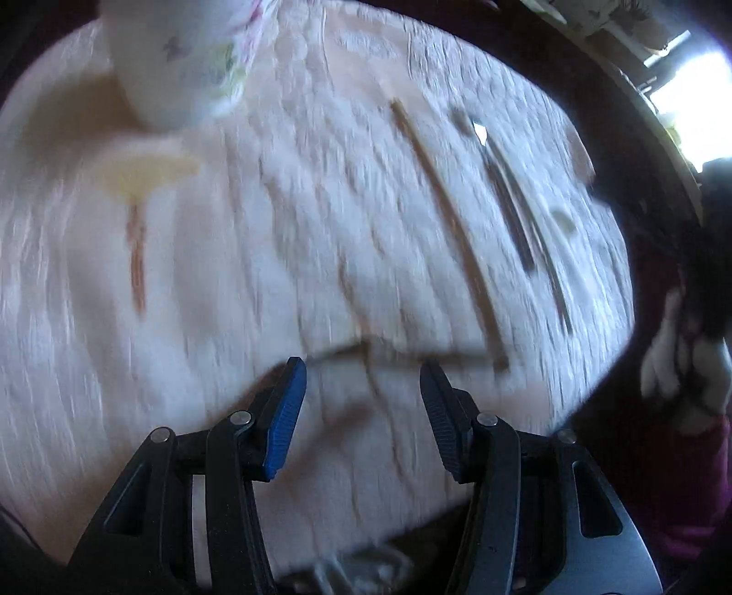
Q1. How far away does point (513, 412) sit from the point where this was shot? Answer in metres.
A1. 0.169 m.

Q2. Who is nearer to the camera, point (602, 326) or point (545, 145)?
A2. Point (602, 326).

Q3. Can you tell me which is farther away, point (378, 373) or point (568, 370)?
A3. Point (568, 370).

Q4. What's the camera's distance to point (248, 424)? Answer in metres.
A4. 0.075 m.

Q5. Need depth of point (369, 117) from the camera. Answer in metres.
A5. 0.202 m.

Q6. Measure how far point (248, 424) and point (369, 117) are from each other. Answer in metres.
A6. 0.233 m.

